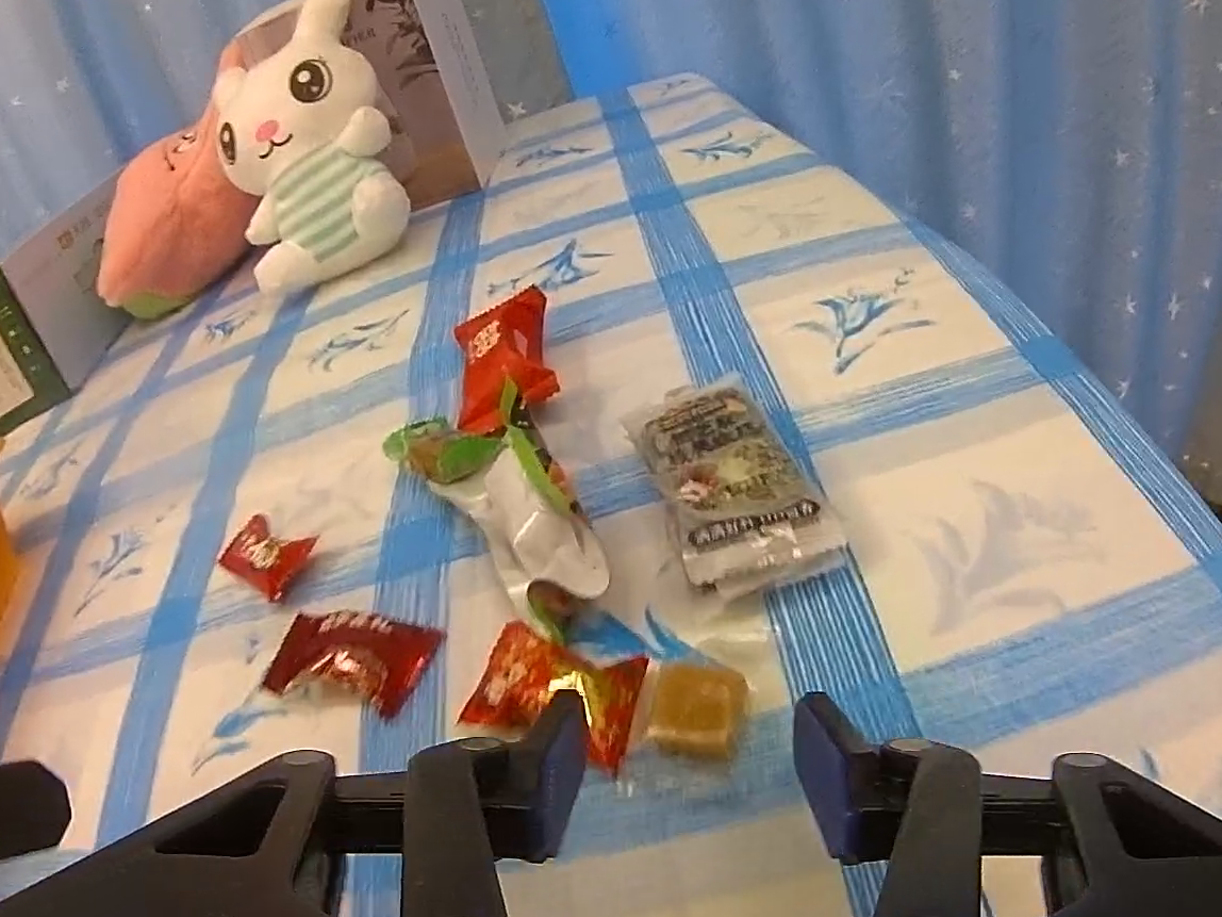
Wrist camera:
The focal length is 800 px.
> Determine if the red-wrapped candies sits right or left of the silver packet in the picture.
left
> Considering the gripper fingers open to 2.9 inches, is the silver packet narrow enough to fit between them?
yes
> To place the tan candy at the red-wrapped candies, which direction across the image would it travel, left or right?
left
> If someone slid the red-wrapped candies over to the silver packet, would it travel up or down in the frame?
up
> The tan candy stays where it is. Does the silver packet need to move up or down in the image to get there?
down
